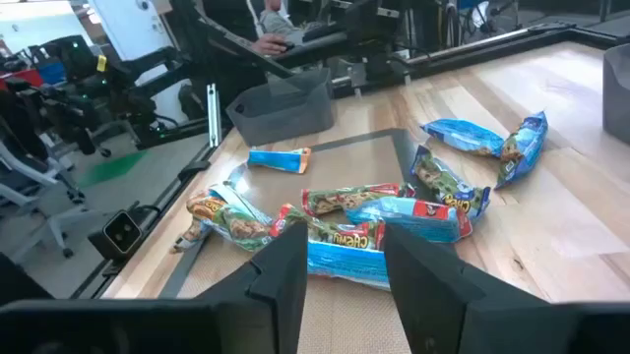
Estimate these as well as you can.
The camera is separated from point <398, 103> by 59.5 centimeters.
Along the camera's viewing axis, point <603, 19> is 337.0 centimeters out.
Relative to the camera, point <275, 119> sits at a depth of 58.8 centimeters.
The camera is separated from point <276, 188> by 45.7 centimeters.
